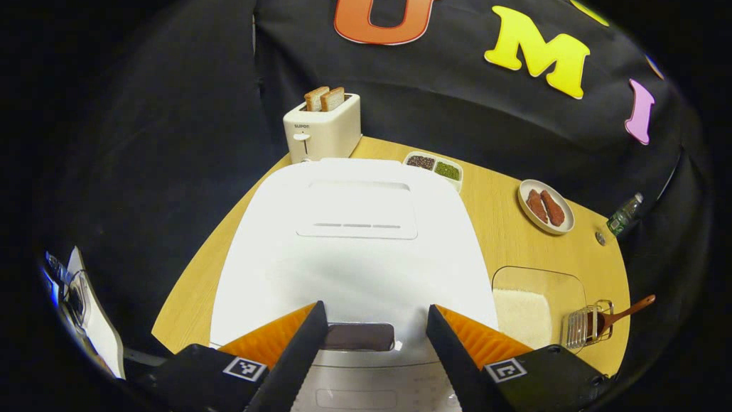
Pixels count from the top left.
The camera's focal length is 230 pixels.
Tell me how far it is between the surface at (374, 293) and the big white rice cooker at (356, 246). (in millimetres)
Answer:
45 mm
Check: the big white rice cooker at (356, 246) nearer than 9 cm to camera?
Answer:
No
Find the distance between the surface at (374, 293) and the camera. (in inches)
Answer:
5.9 in
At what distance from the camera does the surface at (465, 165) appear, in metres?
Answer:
0.587 m
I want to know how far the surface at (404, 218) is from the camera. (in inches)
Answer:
7.9 in
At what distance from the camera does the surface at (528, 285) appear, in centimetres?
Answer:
30.6 cm
